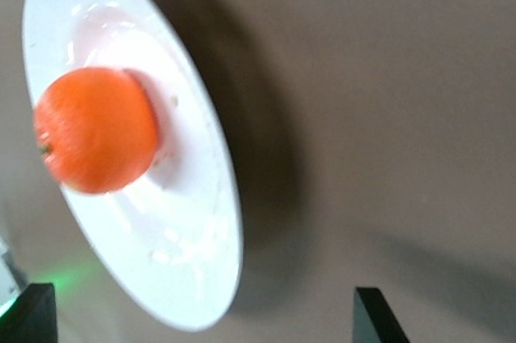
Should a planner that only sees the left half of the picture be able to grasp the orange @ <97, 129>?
Yes.
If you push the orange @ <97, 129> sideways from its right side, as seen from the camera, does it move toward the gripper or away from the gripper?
Away from the gripper.
